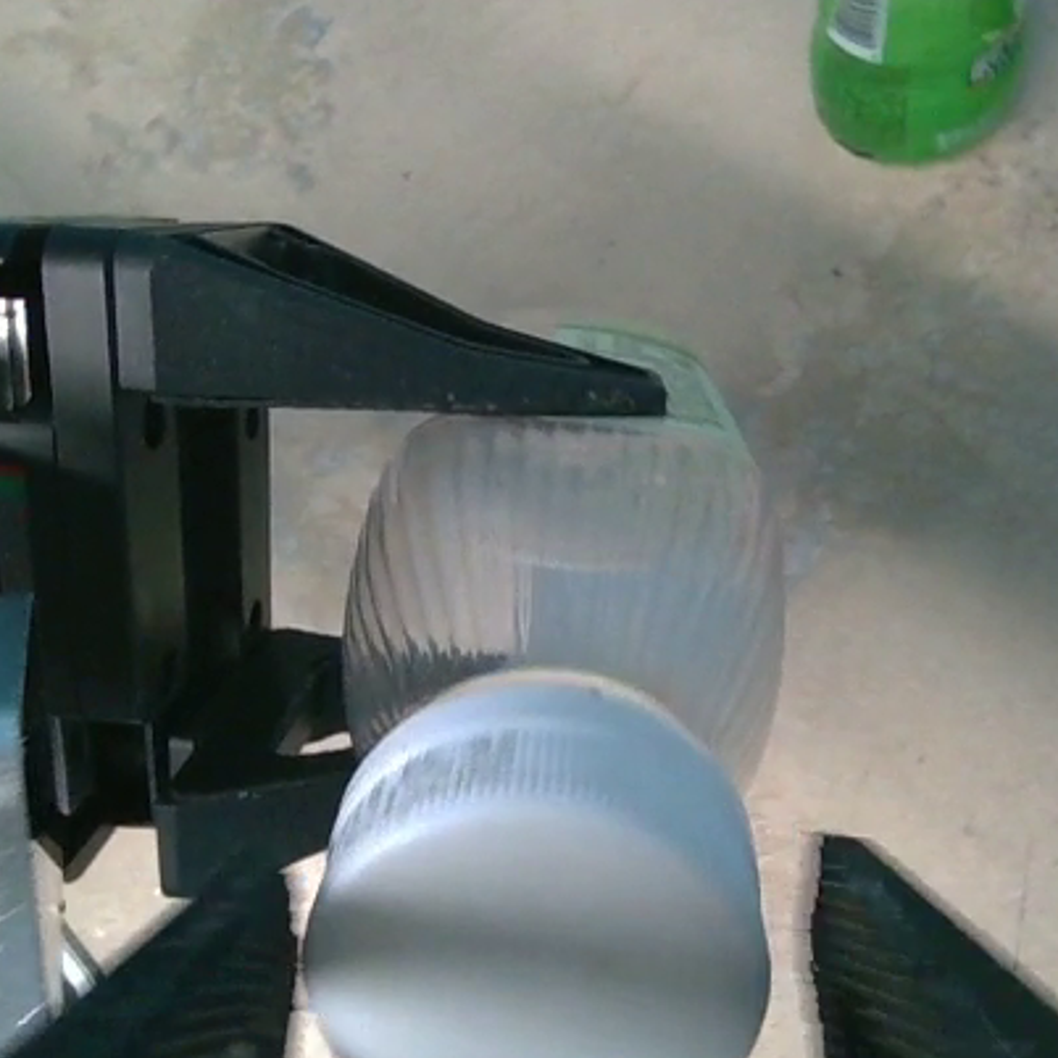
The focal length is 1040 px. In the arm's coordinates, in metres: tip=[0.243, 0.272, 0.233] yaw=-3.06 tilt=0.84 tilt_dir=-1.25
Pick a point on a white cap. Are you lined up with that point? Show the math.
White cap: at (540, 948)
Where the gripper would land if lowered straight down: (555, 895)
Offset right in the image: about 0.002 m
Offset up in the image: about -0.004 m
Image right, in the arm's axes = (cos(yaw), sin(yaw)) = (cos(-3.06), sin(-3.06)) = (-0.997, -0.082)
Image up, in the arm's axes = (-sin(yaw), cos(yaw)) = (0.082, -0.997)
Move = offset right * image right + offset up * image up = 0.002 * (-0.997, -0.082) + (-0.004) * (0.082, -0.997) = (-0.002, 0.004) m
New position = tip + move = (0.243, 0.272) + (-0.002, 0.004) = (0.241, 0.276) m
Length of the move = sqrt((-0.002)^2 + 0.004^2) = 0.004 m
Lined up (within 0.02 m)? 0.004 < 0.02, so yes
